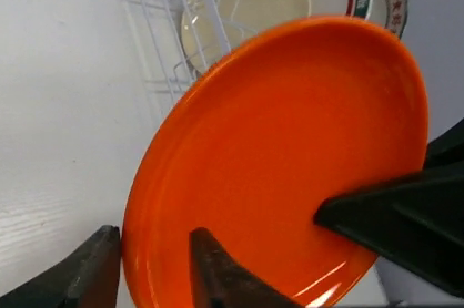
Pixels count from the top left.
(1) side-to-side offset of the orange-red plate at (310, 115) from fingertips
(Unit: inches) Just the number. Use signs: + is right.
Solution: 2.5
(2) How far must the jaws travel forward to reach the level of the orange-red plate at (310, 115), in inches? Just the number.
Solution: 2.2
